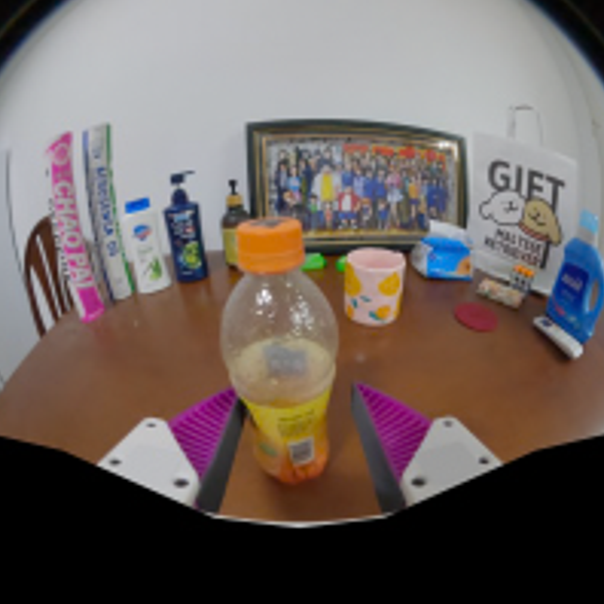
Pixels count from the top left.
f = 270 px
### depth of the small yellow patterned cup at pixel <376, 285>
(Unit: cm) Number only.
36.8

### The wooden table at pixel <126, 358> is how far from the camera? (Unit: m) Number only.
0.341

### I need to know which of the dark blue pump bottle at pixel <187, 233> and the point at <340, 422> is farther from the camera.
dark blue pump bottle at pixel <187, 233>

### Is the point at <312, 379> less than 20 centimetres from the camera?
yes

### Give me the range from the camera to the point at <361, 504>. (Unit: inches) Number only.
6.8

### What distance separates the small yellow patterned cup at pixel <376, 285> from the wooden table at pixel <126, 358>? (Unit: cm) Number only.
39.5

